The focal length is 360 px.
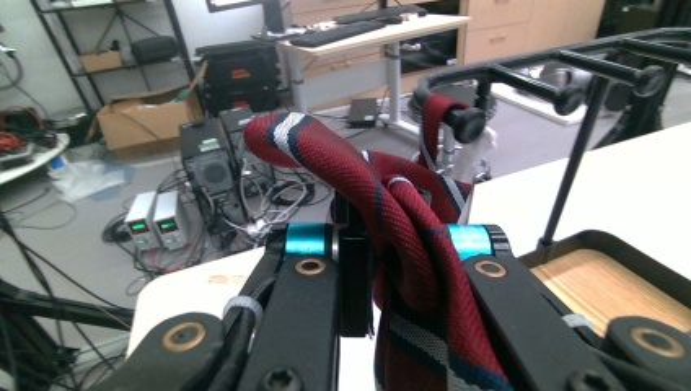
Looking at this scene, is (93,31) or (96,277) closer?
(96,277)

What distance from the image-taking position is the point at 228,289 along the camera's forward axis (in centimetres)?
34.8

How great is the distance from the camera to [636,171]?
16.62 inches

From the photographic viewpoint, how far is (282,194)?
1625 mm

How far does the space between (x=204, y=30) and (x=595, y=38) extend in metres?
3.187

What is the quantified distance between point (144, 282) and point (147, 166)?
101.4cm

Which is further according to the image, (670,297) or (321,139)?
(670,297)

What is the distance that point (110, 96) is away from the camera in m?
2.551

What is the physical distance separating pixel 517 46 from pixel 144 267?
2.983m

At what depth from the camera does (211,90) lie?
8.033 feet

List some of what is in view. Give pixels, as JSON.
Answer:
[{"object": "black rack", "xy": [522, 69]}]

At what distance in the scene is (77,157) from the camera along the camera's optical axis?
2.263 meters

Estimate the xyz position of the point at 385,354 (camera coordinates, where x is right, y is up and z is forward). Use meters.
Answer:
(0.009, -0.035, 0.077)

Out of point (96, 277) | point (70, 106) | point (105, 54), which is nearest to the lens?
point (96, 277)

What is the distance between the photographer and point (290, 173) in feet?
5.769

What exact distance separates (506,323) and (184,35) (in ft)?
9.778

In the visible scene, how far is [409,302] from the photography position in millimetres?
73

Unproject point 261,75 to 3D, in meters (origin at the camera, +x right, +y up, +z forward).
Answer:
(-0.598, 0.850, 2.506)
